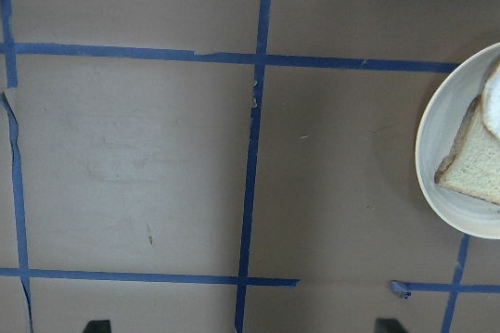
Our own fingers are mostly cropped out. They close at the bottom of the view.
What's the approach-axis offset to the plate located at 474,216 from the fingertips? [centimeters] -> 28.9
Left or right: which way must the jaws travel to line up with the plate located at 474,216? -> right
